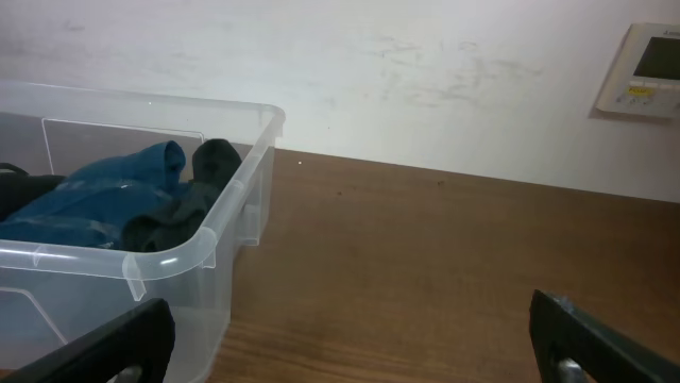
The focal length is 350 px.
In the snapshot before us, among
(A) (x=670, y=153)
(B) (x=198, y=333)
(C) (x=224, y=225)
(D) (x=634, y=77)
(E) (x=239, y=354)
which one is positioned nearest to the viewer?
(C) (x=224, y=225)

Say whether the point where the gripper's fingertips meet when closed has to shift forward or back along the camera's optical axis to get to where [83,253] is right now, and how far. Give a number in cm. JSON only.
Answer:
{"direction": "forward", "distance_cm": 6.7}

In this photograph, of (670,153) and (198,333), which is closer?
(198,333)

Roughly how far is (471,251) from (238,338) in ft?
0.94

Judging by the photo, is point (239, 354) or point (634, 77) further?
point (634, 77)

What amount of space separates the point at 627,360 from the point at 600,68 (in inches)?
23.77

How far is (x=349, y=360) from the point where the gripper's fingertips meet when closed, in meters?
0.21

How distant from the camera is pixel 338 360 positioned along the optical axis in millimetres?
276

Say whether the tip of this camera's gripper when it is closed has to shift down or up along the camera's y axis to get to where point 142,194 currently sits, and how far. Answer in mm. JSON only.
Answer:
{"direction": "up", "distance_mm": 31}

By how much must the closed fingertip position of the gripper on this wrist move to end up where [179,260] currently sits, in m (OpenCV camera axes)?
(-0.076, -0.001, 0.071)

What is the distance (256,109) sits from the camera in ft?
1.29

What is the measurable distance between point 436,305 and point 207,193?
239mm

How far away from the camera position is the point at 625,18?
1.563 feet

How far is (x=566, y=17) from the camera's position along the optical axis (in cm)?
48.6

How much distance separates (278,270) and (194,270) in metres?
0.19

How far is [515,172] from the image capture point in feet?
1.99

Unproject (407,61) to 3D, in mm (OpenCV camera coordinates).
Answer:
(112, -205, 546)

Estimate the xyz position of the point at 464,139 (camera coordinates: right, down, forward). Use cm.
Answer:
(22.0, -8.6, 59.3)

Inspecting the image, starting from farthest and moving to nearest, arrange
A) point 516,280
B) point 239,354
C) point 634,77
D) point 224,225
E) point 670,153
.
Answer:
point 670,153 → point 634,77 → point 516,280 → point 239,354 → point 224,225

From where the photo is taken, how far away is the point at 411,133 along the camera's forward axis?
60.0 cm

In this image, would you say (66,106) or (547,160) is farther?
(547,160)

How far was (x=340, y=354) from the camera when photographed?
281 mm

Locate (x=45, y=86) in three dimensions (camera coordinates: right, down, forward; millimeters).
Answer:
(-332, -118, 388)

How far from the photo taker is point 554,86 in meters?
0.53

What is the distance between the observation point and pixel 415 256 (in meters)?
0.40

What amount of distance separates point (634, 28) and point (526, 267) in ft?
1.22

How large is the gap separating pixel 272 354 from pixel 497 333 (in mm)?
204
